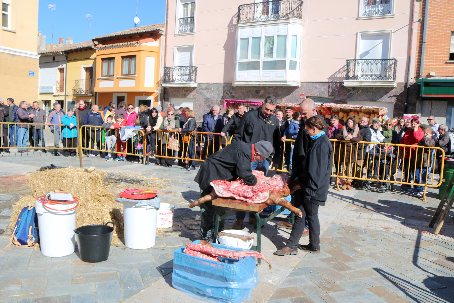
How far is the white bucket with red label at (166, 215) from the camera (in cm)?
531.2
